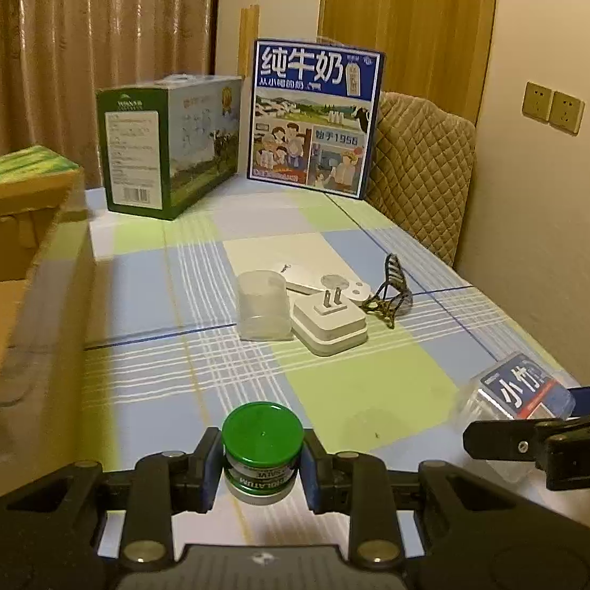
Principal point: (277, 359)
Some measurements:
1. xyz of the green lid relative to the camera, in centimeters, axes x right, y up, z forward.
[0.0, -3.3, 13.6]
